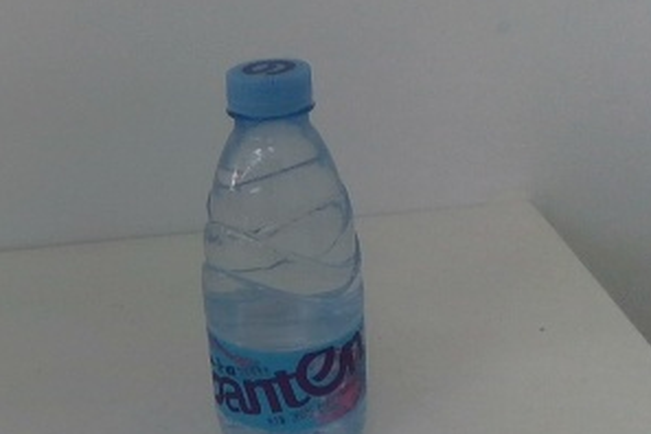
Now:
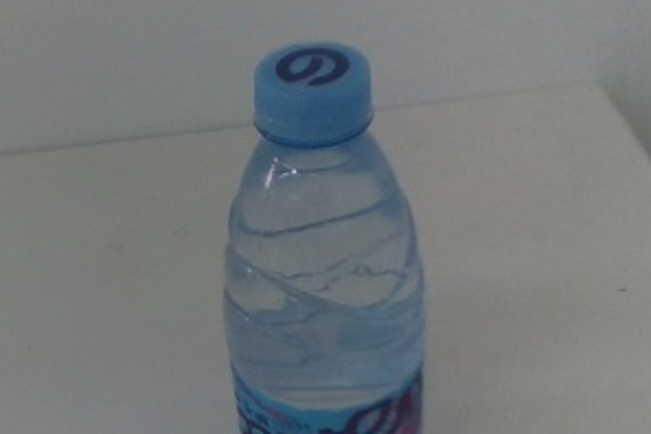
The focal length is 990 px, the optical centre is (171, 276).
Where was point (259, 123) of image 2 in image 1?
[230, 109]
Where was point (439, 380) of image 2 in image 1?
[383, 384]
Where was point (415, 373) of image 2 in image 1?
[355, 332]
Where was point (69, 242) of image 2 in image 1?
[76, 301]
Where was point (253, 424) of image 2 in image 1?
[223, 380]
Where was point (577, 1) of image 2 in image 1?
[506, 125]
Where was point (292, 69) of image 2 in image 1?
[254, 69]
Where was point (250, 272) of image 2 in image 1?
[222, 232]
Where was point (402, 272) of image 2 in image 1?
[340, 232]
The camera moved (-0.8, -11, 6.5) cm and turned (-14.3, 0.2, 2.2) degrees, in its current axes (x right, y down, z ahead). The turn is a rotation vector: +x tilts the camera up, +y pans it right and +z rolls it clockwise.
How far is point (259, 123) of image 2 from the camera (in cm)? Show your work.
In image 1: (230, 109)
Lens distortion: small
Corrected for the turn = (230, 109) rotated by (14.3, -0.2, -2.2) degrees = (219, -164)
Shift in y = -164 − 123 = -287 px
Pixels from centre = -164 − 276 = -440 px
Depth = (focal length × move down − pixels from centre × move ahead) / shift = (990 × (-11) − (-440) × 6.5) / (-287) = (-10890 − (-2860)) / (-287) = -8030 / (-287) = 28.0 cm
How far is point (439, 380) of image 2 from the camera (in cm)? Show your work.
In image 1: (383, 384)
Lens distortion: small
Corrected for the turn = (383, 384) rotated by (14.3, -0.2, -2.2) degrees = (380, 127)
Shift in y = 127 − 380 = -253 px
Pixels from centre = 127 − 276 = -149 px
Depth = (focal length × move down − pixels from centre × move ahead) / shift = (990 × (-11) − (-149) × 6.5) / (-253) = (-10890 − (-968.5)) / (-253) = -9921.5 / (-253) = 39.2 cm
